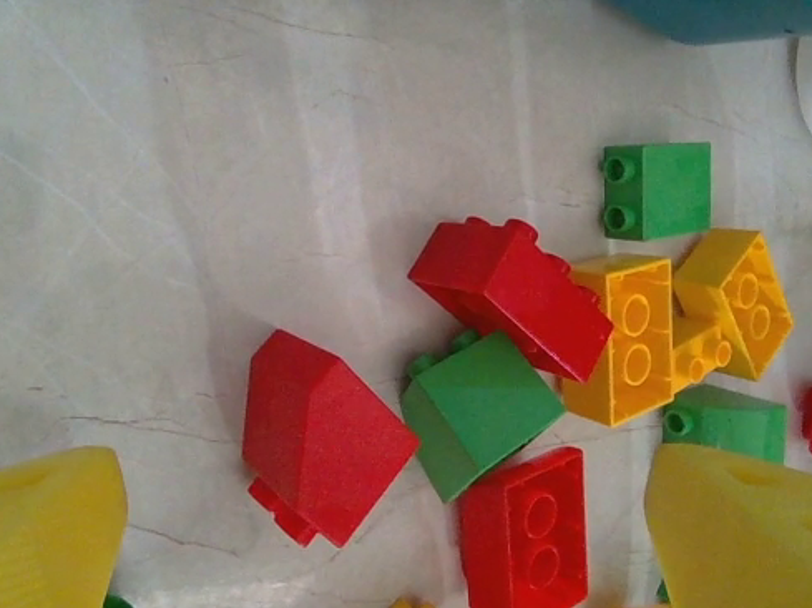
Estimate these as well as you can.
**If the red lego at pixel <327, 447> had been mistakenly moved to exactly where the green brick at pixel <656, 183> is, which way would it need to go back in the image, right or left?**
left

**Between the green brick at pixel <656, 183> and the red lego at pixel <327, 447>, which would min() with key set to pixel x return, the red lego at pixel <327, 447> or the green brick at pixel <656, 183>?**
the red lego

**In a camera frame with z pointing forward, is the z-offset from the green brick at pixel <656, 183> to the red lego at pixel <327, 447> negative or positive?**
negative

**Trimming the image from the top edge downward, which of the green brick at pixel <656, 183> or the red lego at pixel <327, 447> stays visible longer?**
the red lego

